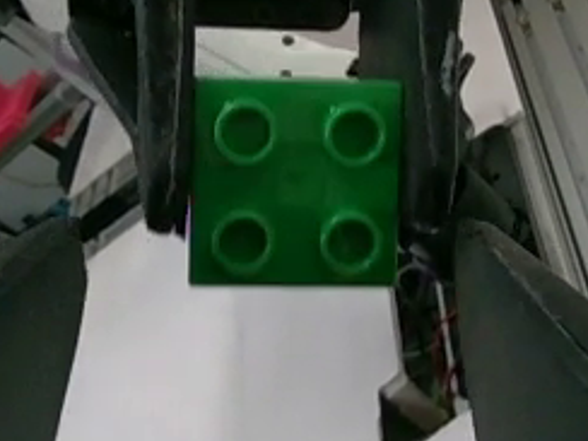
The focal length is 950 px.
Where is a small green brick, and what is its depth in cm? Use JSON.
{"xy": [295, 157], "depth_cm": 14.1}
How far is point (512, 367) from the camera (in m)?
0.10
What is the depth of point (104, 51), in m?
0.19
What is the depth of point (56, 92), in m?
1.43
